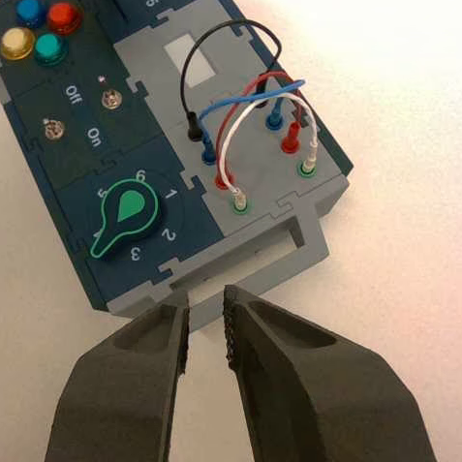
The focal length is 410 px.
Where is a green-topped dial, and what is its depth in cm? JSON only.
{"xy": [123, 221], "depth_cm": 29.4}
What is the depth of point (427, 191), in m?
0.377
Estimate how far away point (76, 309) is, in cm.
39.2
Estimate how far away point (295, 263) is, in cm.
29.4
